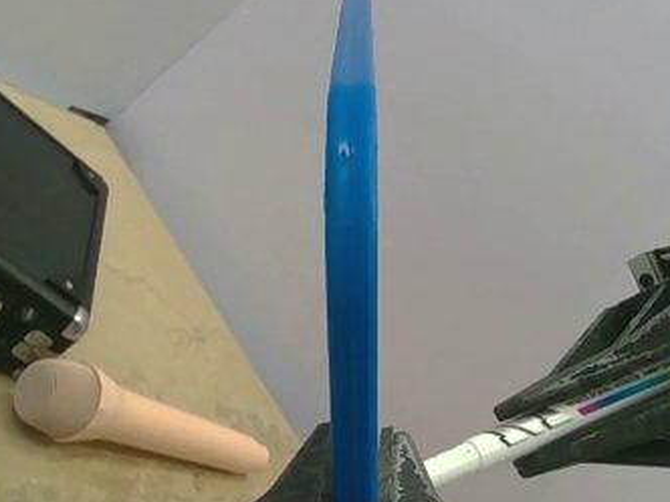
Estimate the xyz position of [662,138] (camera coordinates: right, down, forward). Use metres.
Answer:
(0.313, -0.108, 0.736)

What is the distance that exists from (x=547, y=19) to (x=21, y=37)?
51.2 cm

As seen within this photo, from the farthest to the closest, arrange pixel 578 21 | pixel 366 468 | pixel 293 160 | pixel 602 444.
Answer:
pixel 293 160
pixel 578 21
pixel 602 444
pixel 366 468

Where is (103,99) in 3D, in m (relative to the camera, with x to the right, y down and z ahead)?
(-0.258, -0.169, 0.931)

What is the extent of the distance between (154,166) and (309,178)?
0.196m

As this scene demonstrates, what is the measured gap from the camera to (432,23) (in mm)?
842

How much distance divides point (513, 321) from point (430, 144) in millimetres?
204

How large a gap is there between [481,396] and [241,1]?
518 millimetres

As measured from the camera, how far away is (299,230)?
2.822ft

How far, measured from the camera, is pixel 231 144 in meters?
0.908

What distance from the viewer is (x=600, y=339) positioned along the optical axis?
0.256 m

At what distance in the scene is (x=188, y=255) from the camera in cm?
90.5

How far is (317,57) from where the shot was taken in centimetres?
88.6

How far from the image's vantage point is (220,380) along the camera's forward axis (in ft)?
2.397

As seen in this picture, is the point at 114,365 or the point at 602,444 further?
the point at 114,365

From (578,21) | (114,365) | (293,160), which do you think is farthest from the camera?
(293,160)

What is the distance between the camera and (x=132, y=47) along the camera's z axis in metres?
0.891

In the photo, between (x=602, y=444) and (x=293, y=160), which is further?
(x=293, y=160)

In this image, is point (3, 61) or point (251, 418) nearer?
point (251, 418)

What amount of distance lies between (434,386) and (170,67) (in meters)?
0.482

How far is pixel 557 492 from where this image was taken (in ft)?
2.365

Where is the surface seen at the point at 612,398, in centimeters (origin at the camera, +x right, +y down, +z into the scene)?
(7.9, 4.2, 21.5)

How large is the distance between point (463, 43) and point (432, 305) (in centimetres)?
27.4
